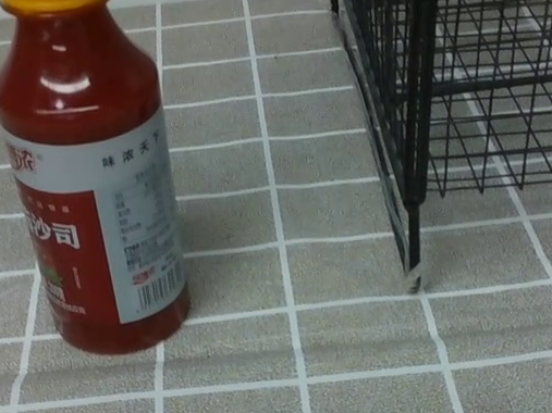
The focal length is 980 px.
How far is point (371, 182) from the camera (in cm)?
41.0
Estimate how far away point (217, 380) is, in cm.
32.7
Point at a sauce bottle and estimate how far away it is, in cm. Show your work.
Position in the image: (78, 107)
Opposite edges: (6, 148), (165, 126)
Size in the image = √((165 − 6)² + (148 − 126)²) = 161 px
Physical size ≈ 4.6 cm
Distance = focal length × physical size / size in the image = 980 × 4.6 / 161 = 28.0 cm
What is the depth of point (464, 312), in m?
0.347
